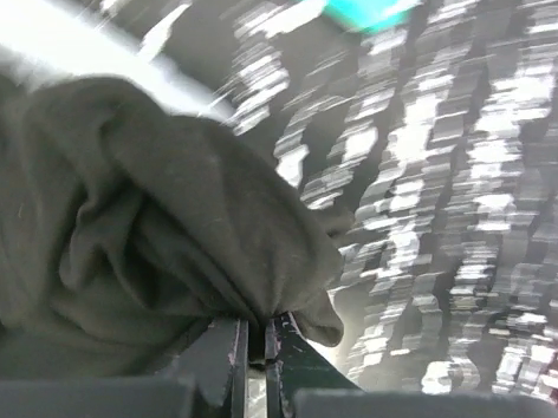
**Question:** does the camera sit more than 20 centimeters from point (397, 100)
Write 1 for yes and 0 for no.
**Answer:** 1

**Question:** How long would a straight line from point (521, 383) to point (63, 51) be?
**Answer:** about 56.7 centimeters

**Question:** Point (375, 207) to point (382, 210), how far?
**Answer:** about 0.9 centimeters

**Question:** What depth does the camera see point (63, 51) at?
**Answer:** about 32.9 centimeters

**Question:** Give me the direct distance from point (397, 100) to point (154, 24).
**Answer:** about 22.8 centimeters

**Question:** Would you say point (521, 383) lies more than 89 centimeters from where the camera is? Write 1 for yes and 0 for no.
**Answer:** 0

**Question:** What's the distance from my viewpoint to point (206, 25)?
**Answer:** about 37.0 centimeters

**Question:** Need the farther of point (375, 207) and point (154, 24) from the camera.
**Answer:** point (375, 207)

